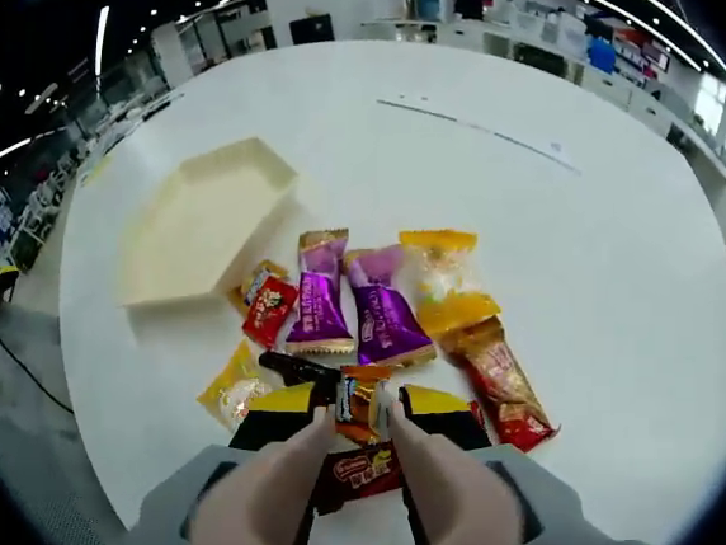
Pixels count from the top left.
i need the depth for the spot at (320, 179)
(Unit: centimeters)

24.2 cm.

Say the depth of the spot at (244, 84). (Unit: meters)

0.555 m.

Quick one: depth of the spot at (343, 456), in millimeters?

109 mm.

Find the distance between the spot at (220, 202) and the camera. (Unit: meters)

0.238 m.

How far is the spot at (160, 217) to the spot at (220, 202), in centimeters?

8.9 cm.

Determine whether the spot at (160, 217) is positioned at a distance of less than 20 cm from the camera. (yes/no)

No.

